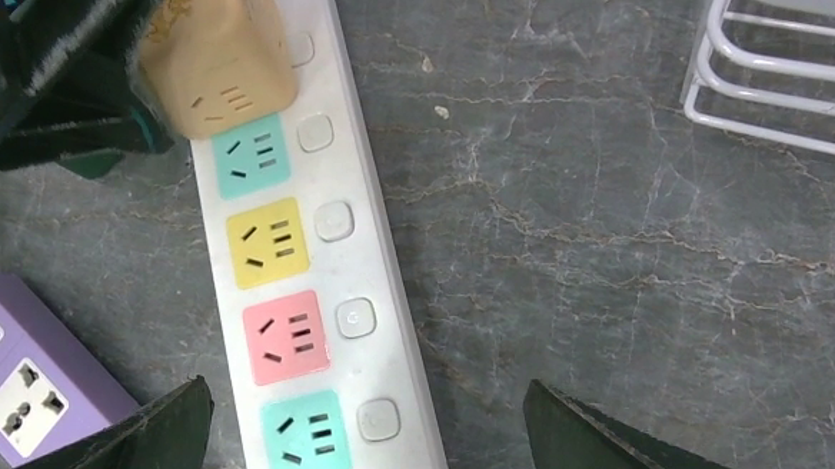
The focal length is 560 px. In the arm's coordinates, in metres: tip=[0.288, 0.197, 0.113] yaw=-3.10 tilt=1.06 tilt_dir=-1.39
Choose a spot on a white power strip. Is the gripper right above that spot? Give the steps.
White power strip: pixel (346, 466)
Going straight down, the gripper lands at: (412, 403)
Gap right in the image ≈ -0.026 m
Gap up in the image ≈ -0.025 m
Image right, in the arm's axes = (cos(yaw), sin(yaw)) = (cos(-3.10), sin(-3.10)) = (-0.999, -0.042)
Image up, in the arm's axes = (-sin(yaw), cos(yaw)) = (0.042, -0.999)
Move = gap right × image right + gap up × image up = -0.026 × (-0.999, -0.042) + (-0.025) × (0.042, -0.999) = (0.025, 0.026) m
Target = tip + move = (0.288, 0.197) + (0.025, 0.026) = (0.313, 0.223) m
Length of the move = √(0.025² + 0.026²) = 0.036 m
Lined up (within 0.02 m)? 0.036 ≥ 0.02, so no
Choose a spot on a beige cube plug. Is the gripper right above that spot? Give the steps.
Beige cube plug: pixel (213, 49)
Going straight down, the gripper lands at: (412, 403)
Gap right in the image ≈ -0.059 m
Gap up in the image ≈ 0.122 m
Image right, in the arm's axes = (cos(yaw), sin(yaw)) = (cos(-3.10), sin(-3.10)) = (-0.999, -0.042)
Image up, in the arm's axes = (-sin(yaw), cos(yaw)) = (0.042, -0.999)
Move = gap right × image right + gap up × image up = -0.059 × (-0.999, -0.042) + 0.122 × (0.042, -0.999) = (0.064, -0.119) m
Target = tip + move = (0.288, 0.197) + (0.064, -0.119) = (0.352, 0.078) m
Length of the move = √(0.064² + (-0.119)²) = 0.135 m
Lined up (within 0.02 m)? 0.135 ≥ 0.02, so no
